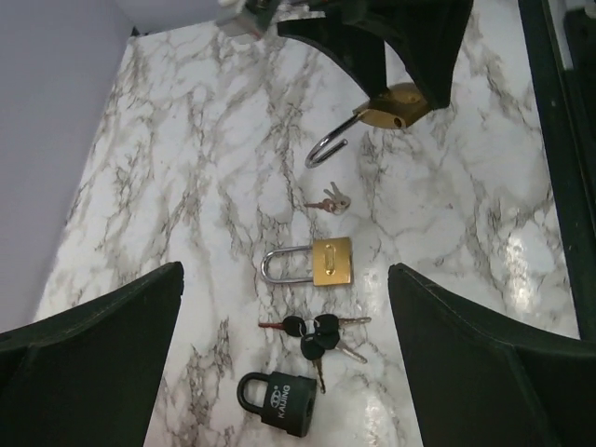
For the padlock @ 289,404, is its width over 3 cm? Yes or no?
Yes.
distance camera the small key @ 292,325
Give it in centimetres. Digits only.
42
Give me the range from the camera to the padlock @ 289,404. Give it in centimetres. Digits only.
37
